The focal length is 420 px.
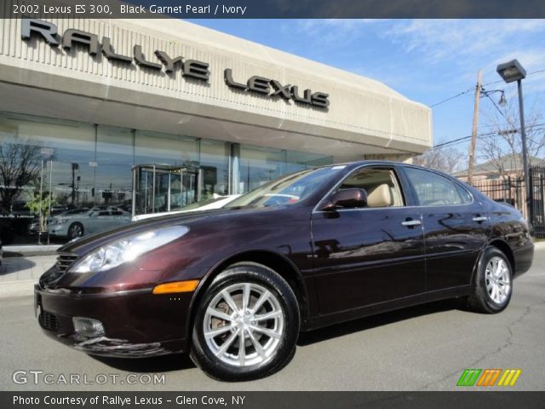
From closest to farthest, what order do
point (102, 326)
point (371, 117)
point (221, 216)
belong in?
1. point (102, 326)
2. point (221, 216)
3. point (371, 117)

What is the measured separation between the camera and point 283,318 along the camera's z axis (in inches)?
115

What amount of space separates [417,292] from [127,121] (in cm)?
999

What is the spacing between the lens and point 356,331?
3.93m

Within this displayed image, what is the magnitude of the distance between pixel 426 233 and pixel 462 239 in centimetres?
60

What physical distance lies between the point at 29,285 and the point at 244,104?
716cm

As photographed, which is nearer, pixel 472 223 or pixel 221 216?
pixel 221 216

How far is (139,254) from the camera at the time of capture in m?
2.63

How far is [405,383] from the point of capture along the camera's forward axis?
2.84 m

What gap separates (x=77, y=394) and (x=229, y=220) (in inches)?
58.0

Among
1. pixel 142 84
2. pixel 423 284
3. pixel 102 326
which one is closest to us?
pixel 102 326

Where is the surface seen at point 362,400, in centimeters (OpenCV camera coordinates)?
(56, 122, 259)

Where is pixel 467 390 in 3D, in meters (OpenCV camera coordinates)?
(1.28, 1.22, 2.73)

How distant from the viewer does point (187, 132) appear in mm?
13055

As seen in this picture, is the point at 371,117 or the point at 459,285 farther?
the point at 371,117

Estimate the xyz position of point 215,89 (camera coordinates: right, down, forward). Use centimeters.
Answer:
(-150, -306, 1104)

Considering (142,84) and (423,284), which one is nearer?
(423,284)

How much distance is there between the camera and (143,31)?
10.1 metres

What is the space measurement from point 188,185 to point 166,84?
4.28 meters

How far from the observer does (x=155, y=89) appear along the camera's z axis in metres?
10.0

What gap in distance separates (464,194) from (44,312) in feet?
13.8

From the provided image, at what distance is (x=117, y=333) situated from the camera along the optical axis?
2508mm

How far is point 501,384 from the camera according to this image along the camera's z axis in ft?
9.26
